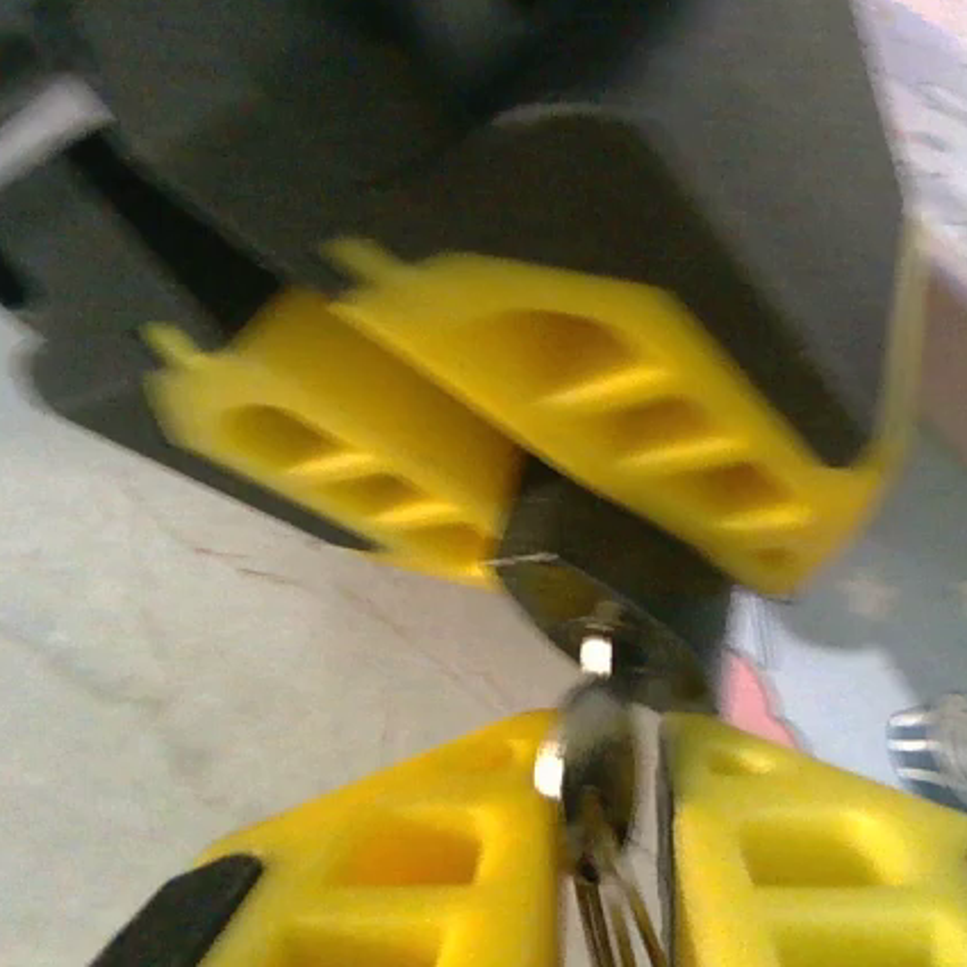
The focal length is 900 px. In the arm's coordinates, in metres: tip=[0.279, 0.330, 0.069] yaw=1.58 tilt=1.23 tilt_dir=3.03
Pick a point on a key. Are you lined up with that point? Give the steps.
Key: pixel (594, 813)
Going straight down, the gripper lands at: (615, 761)
Error right in the image ≈ -0.005 m
Error up in the image ≈ -0.010 m
Image right, in the arm's axes = (cos(yaw), sin(yaw)) = (cos(1.58), sin(1.58)) = (-0.009, 1.000)
Image up, in the arm's axes = (-sin(yaw), cos(yaw)) = (-1.000, -0.009)
Move = error right * image right + error up * image up = -0.005 * (-0.009, 1.000) + (-0.010) * (-1.000, -0.009) = (0.010, -0.005) m
Goal = tip + move = (0.279, 0.330) + (0.010, -0.005) = (0.289, 0.325) m
Length of the move = sqrt(0.010^2 + (-0.005)^2) = 0.011 m
Lined up (within 0.02 m)? 0.011 < 0.02, so yes
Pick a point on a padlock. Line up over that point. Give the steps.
Padlock: pixel (588, 558)
Going straight down, the gripper lands at: (615, 761)
Error right in the image ≈ -0.012 m
Error up in the image ≈ 0.004 m
Image right, in the arm's axes = (cos(yaw), sin(yaw)) = (cos(1.58), sin(1.58)) = (-0.009, 1.000)
Image up, in the arm's axes = (-sin(yaw), cos(yaw)) = (-1.000, -0.009)
Move = error right * image right + error up * image up = -0.012 * (-0.009, 1.000) + 0.004 * (-1.000, -0.009) = (-0.004, -0.012) m
Goal = tip + move = (0.279, 0.330) + (-0.004, -0.012) = (0.275, 0.318) m
Length of the move = sqrt((-0.004)^2 + (-0.012)^2) = 0.013 m
Lined up already (within 0.02 m)? 0.013 < 0.02, so yes
